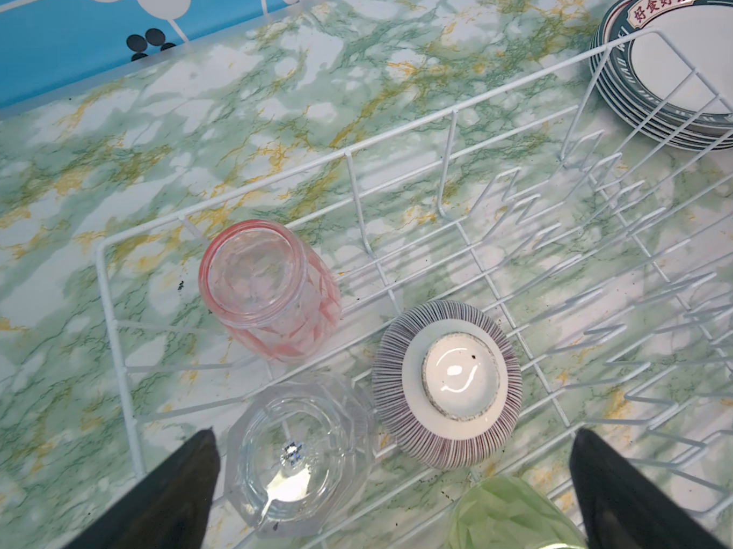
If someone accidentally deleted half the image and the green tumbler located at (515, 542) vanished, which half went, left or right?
right

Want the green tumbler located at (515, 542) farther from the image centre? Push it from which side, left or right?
left

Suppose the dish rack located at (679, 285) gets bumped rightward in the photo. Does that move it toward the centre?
no

